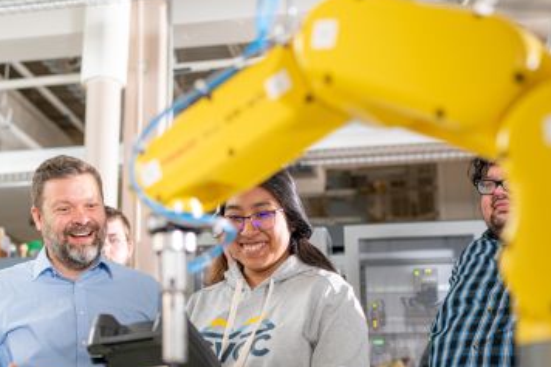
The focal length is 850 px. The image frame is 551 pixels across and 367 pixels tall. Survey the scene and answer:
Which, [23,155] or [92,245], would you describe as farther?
[23,155]

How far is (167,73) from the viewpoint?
4403mm

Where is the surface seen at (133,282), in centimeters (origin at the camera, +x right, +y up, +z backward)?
(-39, -28, -234)

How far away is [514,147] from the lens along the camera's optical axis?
3.02 feet

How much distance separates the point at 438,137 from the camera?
1.08 m

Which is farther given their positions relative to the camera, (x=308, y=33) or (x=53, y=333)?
(x=53, y=333)

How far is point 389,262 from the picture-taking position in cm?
465

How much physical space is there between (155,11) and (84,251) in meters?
2.40

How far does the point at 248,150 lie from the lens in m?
1.12

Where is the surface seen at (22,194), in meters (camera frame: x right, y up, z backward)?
(-2.07, -0.09, -6.82)

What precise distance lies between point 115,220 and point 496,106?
2.59 m

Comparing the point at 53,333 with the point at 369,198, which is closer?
the point at 53,333

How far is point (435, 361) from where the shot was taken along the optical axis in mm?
2141

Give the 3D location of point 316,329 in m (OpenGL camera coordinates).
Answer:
(0.09, -0.32, -1.85)

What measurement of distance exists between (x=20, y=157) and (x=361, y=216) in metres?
4.73

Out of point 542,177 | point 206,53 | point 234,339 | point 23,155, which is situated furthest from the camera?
point 206,53

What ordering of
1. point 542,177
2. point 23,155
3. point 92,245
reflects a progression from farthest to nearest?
point 23,155
point 92,245
point 542,177

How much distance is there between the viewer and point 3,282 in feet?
7.34

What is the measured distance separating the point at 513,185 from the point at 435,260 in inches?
150

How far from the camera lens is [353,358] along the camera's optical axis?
1813 millimetres

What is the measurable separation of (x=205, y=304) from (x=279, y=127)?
105 centimetres

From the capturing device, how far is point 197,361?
1.50 meters

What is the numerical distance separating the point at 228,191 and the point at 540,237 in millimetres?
461
